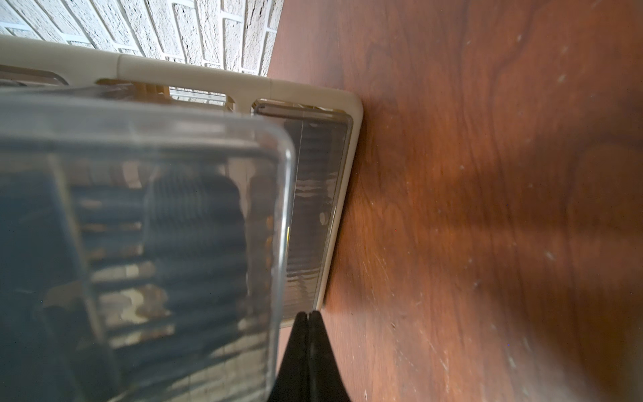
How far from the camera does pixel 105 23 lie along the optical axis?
454mm

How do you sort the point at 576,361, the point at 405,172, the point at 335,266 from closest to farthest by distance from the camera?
the point at 576,361, the point at 405,172, the point at 335,266

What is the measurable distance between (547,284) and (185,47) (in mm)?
661

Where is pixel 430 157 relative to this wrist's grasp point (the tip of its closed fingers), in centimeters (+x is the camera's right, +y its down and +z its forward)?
(5.5, -6.8, 1.1)

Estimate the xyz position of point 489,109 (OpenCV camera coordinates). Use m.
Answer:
(0.064, -0.030, 0.081)

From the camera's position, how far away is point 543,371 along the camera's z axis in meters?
0.07

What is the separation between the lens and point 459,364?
0.09 m

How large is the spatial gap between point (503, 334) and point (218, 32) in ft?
1.99

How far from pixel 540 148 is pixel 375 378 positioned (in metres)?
0.15

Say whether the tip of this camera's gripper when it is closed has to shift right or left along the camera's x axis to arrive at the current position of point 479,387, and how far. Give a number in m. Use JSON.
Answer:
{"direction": "right", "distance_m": 0.064}

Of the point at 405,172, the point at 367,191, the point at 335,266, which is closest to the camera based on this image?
the point at 405,172

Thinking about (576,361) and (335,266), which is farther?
(335,266)

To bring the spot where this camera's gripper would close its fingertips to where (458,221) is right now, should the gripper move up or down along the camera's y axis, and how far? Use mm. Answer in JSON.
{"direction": "up", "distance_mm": 41}

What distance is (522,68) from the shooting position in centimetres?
7.2

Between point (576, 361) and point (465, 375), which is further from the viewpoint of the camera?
point (465, 375)

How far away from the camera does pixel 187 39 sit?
0.49 m

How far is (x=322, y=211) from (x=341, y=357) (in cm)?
12.4

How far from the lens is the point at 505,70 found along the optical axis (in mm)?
76

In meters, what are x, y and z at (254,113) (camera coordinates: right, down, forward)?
(-0.029, -0.039, 0.113)

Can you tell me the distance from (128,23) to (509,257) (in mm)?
675

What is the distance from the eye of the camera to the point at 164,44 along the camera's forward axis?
50.1 centimetres

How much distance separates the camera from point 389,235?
135 mm

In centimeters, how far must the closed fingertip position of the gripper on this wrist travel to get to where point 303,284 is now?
10.2

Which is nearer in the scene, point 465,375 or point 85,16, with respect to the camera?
point 465,375

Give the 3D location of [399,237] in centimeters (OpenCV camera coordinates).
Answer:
(4.9, 2.0, 12.7)

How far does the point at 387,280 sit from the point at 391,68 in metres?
0.12

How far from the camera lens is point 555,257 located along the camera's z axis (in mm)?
66
